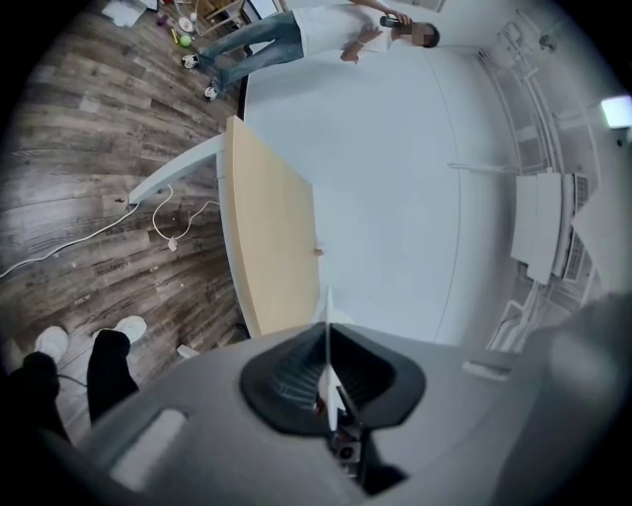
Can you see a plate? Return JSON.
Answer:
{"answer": false}
Give the pixel coordinates of the table. Return JSON.
Answer:
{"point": [267, 237]}
distance camera the point at (x=273, y=119)
Measure in centimetres. Return JSON.
Answer:
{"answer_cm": 111.3}
